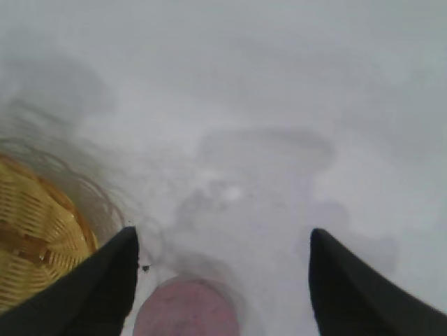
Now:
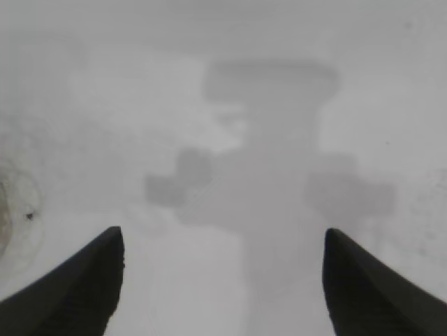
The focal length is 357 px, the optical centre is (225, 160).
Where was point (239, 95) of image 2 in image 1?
[399, 178]
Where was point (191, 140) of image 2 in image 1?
[338, 216]
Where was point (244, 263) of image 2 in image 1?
out of view
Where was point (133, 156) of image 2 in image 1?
[270, 221]
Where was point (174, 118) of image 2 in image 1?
[323, 189]
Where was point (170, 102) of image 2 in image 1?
[322, 172]
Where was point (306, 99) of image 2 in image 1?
out of view
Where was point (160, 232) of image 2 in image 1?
[286, 313]
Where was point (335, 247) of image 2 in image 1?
on the gripper
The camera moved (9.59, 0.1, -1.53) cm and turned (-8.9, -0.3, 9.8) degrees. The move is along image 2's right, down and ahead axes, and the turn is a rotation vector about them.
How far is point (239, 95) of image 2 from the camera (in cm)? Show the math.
In image 1: (399, 178)
Lens distortion: small
Corrected for the turn = (399, 178) rotated by (8.9, 0.3, -9.8) degrees = (399, 92)
Shift in x = 399 - 239 = 160 px
Pixels from centre = 399 - 225 = 174 px
Depth = (focal length × move right - pixels from centre × move ahead) / shift = (357 × 9.59 - 174 × (-1.53)) / 160 = (3423.63 - (-266.22)) / 160 = 3689.85 / 160 = 23.1 cm
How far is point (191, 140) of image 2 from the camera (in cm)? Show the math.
In image 1: (338, 216)
Lens distortion: small
Corrected for the turn = (338, 216) rotated by (8.9, 0.3, -9.8) degrees = (342, 140)
Shift in x = 342 - 191 = 151 px
Pixels from centre = 342 - 225 = 117 px
Depth = (focal length × move right - pixels from centre × move ahead) / shift = (357 × 9.59 - 117 × (-1.53)) / 151 = (3423.63 - (-179.01)) / 151 = 3602.64 / 151 = 23.9 cm
